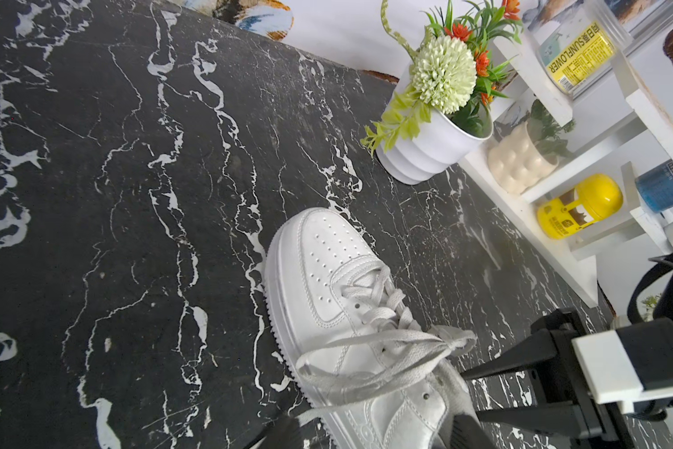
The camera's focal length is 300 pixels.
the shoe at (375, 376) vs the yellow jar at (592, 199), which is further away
The yellow jar, it's more distant.

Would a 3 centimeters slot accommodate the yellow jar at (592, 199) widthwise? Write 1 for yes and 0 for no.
0

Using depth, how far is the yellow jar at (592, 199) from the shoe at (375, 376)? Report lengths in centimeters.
Best guess: 50.0 centimeters.

